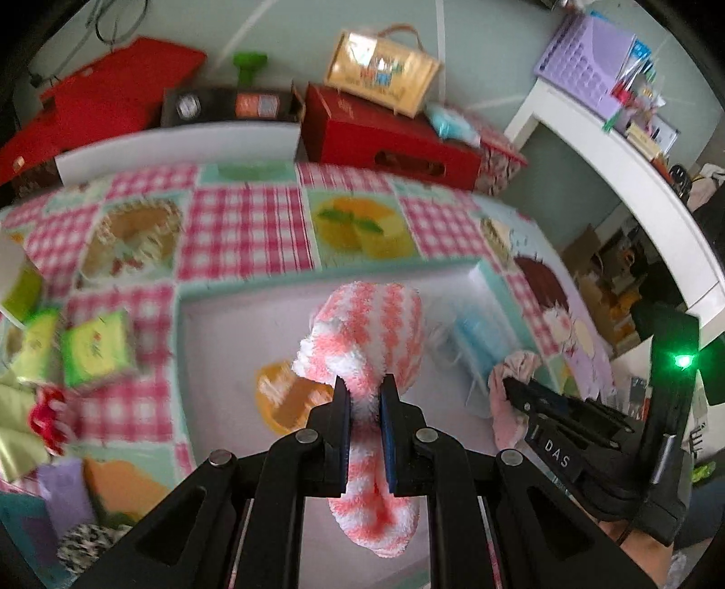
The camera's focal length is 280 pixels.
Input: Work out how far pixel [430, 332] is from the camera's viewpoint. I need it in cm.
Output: That's 24.1cm.
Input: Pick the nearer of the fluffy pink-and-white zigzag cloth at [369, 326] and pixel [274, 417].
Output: The nearer one is the fluffy pink-and-white zigzag cloth at [369, 326].
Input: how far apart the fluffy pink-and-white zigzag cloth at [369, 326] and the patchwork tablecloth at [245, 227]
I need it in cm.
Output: ~18.1cm
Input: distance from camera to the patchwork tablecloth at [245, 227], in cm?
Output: Somewhere near 23.9cm.
